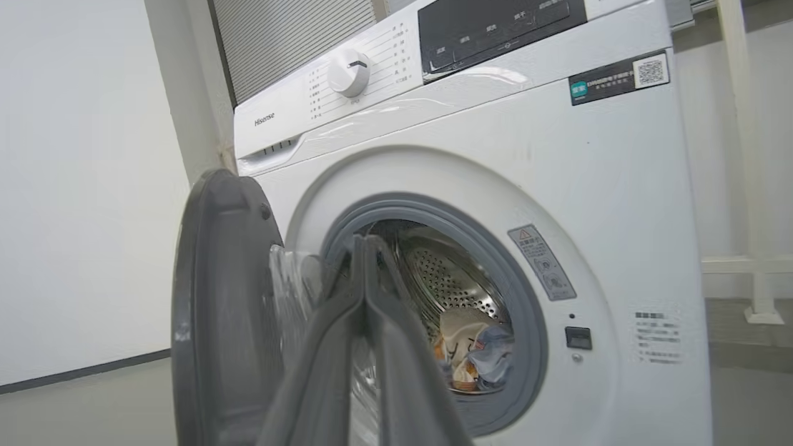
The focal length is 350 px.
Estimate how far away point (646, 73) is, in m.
0.252
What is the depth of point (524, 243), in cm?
34.3
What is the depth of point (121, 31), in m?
1.351
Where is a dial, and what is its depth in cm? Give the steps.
Position in the image: (348, 73)
Edges: (348, 48), (348, 97)
Span in the image = 97 - 48 = 49 px
Real span: about 5.6 cm
Distance = focal length * real span / span in the image = 350 * 5.6 / 49 = 40.0 cm
